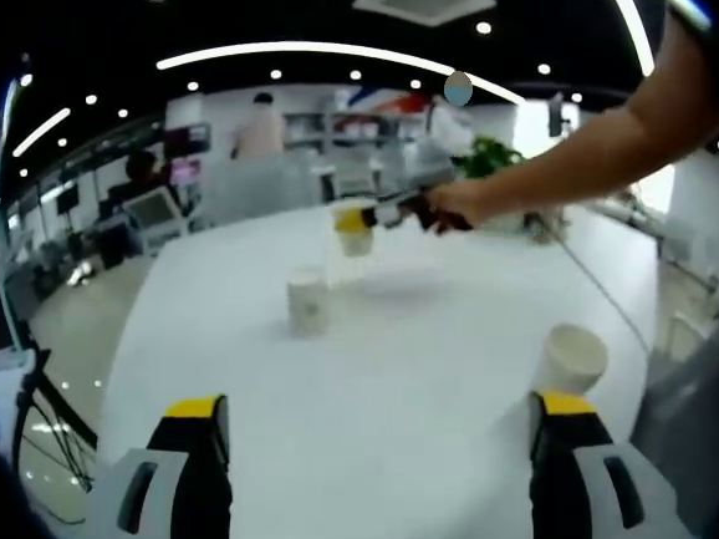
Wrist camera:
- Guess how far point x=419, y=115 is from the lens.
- 213.7 inches
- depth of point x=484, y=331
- 14.1 inches
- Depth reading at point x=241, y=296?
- 18.6 inches
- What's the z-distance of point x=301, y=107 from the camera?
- 174.6 inches
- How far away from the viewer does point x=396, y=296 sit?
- 18.0 inches
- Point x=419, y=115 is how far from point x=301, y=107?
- 109.3 inches
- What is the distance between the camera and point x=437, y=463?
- 7.4 inches
